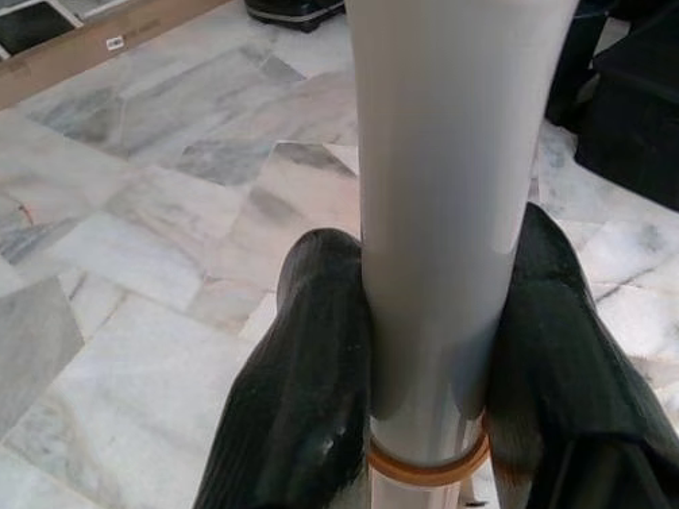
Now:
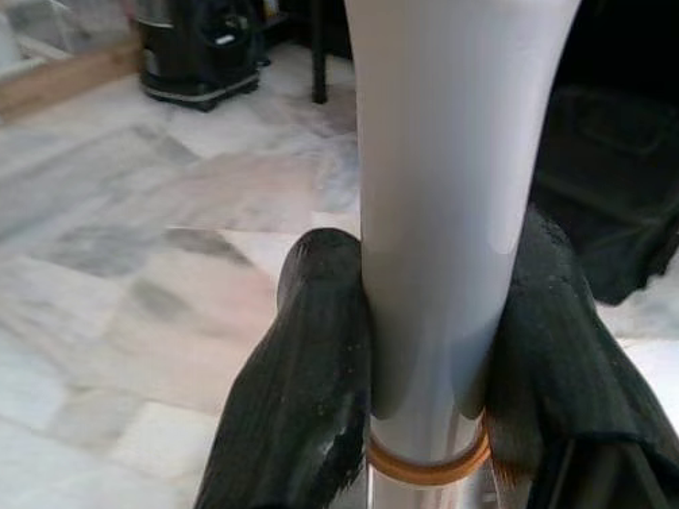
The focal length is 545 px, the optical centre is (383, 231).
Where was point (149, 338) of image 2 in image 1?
[266, 238]
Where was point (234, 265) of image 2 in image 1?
[339, 176]
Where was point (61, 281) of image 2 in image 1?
[188, 187]
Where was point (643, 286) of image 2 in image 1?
out of view
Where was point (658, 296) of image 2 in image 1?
out of view
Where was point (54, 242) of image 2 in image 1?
[180, 153]
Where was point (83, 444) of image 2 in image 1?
[215, 325]
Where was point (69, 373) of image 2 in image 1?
[200, 266]
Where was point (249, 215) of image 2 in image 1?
[352, 130]
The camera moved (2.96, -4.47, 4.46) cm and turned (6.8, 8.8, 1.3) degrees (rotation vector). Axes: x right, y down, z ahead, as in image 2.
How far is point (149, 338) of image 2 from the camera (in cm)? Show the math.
Match in image 1: (266, 238)
Lens distortion: small
With the camera's turn undone = (266, 238) rotated by (-6.8, -8.8, -1.3) degrees = (174, 309)
Parallax in y = 309 - 338 = -29 px
Pixels from centre = 309 - 231 = 78 px
Depth = (focal length * move down - pixels from centre * move ahead) / parallax = (545 * (-4.47) - 78 * 4.46) / (-29) = (-2436.15 - 347.88) / (-29) = -2784.03 / (-29) = 96.0 cm
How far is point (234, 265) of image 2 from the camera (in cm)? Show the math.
Match in image 1: (339, 176)
Lens distortion: small
With the camera's turn undone = (339, 176) rotated by (-6.8, -8.8, -1.3) degrees = (253, 242)
Parallax in y = 242 - 265 = -23 px
Pixels from centre = 242 - 231 = 11 px
Depth = (focal length * move down - pixels from centre * move ahead) / parallax = (545 * (-4.47) - 11 * 4.46) / (-23) = (-2436.15 - 49.06) / (-23) = -2485.21 / (-23) = 108.1 cm
